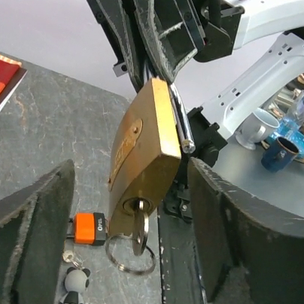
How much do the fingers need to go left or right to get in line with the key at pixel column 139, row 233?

0.4 cm to the right

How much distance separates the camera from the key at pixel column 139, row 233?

12.1 cm

